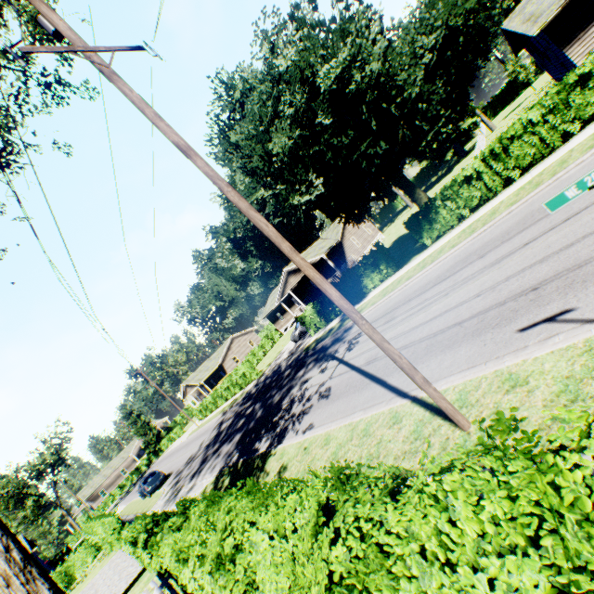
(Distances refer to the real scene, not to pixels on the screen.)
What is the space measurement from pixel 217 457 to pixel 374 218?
6763cm

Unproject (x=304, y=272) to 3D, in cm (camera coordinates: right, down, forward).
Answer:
(13, -41, 496)

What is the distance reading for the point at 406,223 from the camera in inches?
685

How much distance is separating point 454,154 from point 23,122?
49546mm

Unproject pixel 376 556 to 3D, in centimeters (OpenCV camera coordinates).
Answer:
(61, 198, 227)

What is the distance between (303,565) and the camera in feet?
9.24

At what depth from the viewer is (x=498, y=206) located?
12.9m

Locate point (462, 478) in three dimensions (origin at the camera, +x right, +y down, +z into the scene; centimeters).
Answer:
(123, 134, 220)

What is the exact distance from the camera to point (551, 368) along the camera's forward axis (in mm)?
4664

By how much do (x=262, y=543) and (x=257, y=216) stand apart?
4.37 metres

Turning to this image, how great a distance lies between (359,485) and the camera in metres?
3.19

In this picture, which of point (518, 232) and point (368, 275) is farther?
point (368, 275)

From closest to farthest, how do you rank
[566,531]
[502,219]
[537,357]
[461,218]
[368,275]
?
[566,531]
[537,357]
[502,219]
[461,218]
[368,275]

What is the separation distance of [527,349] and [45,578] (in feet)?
30.6

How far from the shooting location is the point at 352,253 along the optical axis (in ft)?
121

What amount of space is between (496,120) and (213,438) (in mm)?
63666

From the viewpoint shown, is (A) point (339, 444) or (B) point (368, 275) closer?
(A) point (339, 444)

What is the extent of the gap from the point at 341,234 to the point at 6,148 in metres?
31.3

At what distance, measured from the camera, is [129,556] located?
16312 mm

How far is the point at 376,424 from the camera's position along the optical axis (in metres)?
7.29

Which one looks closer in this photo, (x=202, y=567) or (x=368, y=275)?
(x=202, y=567)

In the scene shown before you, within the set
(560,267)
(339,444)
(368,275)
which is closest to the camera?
(560,267)

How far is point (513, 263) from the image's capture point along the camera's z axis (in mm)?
8344
